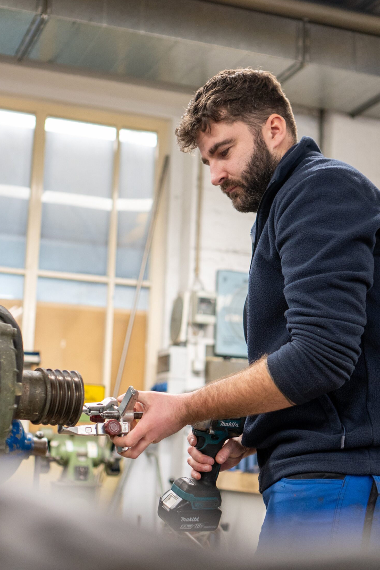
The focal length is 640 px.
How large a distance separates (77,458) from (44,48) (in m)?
2.53

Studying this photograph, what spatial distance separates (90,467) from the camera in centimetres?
336

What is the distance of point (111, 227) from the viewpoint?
4656mm

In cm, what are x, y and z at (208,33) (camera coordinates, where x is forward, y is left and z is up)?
(392, -11, 154)

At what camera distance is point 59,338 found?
14.7 feet

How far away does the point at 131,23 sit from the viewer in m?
3.79

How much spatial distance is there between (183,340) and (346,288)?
131 inches

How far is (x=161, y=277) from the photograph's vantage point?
4.73m

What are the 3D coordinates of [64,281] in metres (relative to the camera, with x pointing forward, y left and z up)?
(4.53, 0.88, 0.02)

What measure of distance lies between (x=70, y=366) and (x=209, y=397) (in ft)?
11.7

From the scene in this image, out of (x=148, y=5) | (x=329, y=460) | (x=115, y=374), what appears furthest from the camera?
(x=115, y=374)

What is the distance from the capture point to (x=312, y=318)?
0.96m

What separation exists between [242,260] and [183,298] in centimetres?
57

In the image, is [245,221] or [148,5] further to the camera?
[245,221]

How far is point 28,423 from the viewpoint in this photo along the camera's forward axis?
167 inches

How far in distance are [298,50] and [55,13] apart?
153 cm

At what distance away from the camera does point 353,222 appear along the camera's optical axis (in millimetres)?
994

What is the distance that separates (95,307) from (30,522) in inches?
175

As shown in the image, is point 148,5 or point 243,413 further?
point 148,5

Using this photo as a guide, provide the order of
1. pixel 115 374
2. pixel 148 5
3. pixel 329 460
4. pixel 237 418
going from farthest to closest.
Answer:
pixel 115 374 > pixel 148 5 > pixel 237 418 > pixel 329 460

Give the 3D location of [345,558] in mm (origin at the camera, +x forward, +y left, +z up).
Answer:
(214, -52, -91)

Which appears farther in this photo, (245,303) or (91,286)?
(91,286)

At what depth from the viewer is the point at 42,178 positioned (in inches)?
179
